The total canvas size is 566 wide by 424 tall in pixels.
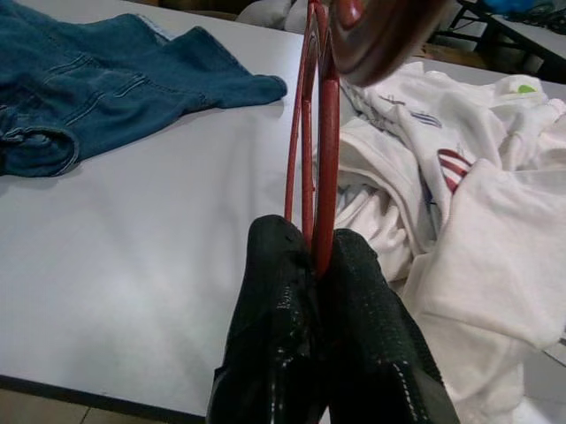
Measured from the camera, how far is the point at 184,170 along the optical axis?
0.295m

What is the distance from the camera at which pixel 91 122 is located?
1.013 feet

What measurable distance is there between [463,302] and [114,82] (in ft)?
1.211

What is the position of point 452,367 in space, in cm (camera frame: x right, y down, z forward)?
(7.6, 7.1, 16.0)

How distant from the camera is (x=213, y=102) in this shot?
38.7cm

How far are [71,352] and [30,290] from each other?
1.84 inches

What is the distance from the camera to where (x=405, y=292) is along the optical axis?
0.201 metres

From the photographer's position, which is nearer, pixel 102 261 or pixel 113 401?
pixel 113 401

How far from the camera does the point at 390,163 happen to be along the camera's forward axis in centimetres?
25.5

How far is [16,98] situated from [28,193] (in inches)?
4.48

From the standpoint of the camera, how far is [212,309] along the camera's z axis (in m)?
0.200

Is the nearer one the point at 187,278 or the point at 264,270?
the point at 264,270

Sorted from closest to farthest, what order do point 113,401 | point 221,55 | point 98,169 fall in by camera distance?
point 113,401
point 98,169
point 221,55

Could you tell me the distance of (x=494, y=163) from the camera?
26.1cm

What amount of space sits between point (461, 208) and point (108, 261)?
0.705 feet

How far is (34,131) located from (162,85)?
0.165 m

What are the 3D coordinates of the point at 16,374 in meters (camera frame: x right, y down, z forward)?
(-0.118, 0.073, 0.159)

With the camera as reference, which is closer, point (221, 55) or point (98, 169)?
point (98, 169)

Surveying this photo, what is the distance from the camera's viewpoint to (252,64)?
1.689 ft

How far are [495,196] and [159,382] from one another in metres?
0.223

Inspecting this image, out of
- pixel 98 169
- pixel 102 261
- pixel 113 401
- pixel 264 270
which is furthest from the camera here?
pixel 98 169

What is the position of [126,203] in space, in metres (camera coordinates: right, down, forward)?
(-0.110, -0.004, 0.253)

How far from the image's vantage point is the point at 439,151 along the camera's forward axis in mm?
264
